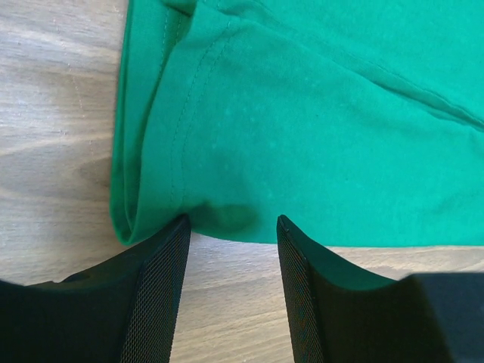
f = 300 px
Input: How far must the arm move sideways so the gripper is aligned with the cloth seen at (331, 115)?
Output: right 5.8 centimetres
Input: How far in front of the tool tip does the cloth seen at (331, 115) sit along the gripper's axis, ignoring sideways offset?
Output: approximately 6.2 centimetres
